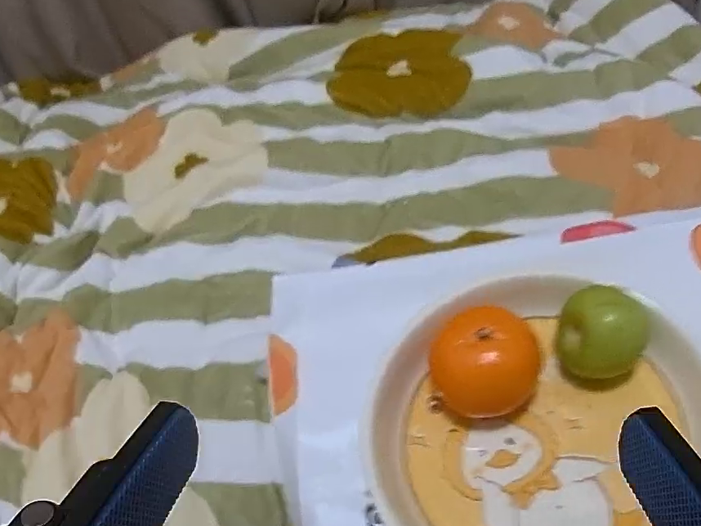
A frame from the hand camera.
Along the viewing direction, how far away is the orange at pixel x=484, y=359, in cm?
24.4

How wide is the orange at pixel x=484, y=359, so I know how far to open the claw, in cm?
5.8

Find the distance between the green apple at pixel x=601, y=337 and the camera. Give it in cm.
25.1

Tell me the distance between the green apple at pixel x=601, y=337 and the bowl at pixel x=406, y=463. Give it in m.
0.123

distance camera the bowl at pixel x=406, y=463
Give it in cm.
25.3

